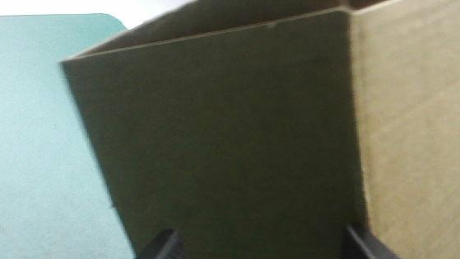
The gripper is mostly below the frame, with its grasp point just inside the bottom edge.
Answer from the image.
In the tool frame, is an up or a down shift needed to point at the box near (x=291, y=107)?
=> up
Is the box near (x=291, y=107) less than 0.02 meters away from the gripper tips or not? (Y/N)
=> N
